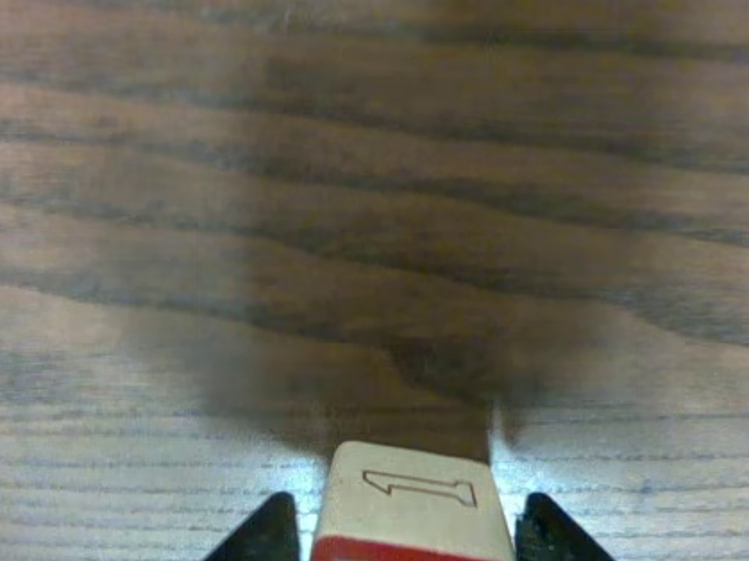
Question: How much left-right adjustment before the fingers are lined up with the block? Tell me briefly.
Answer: From here, 0.002 metres right.

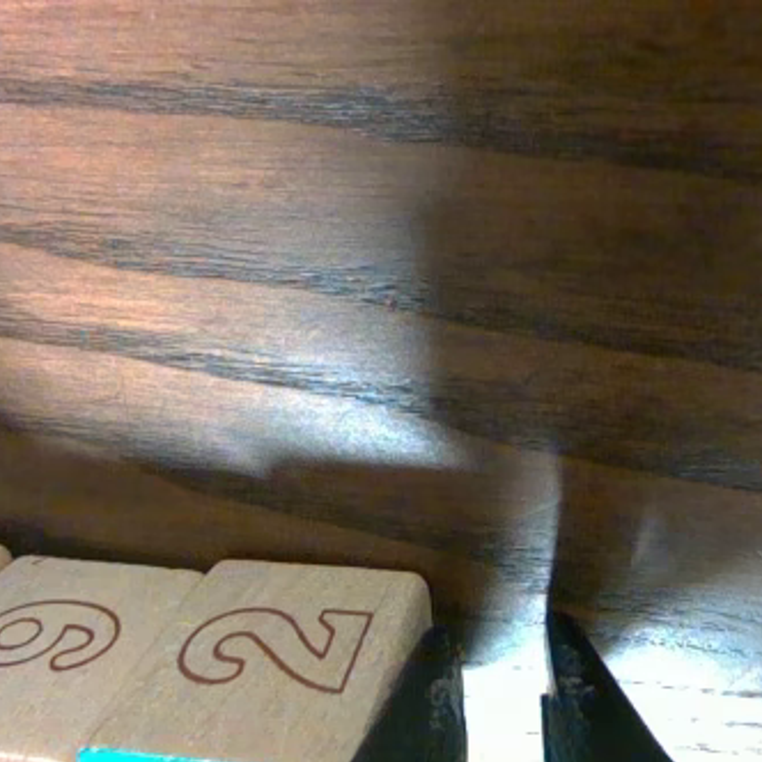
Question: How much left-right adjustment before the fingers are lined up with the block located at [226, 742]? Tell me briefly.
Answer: From here, 0.024 metres left.

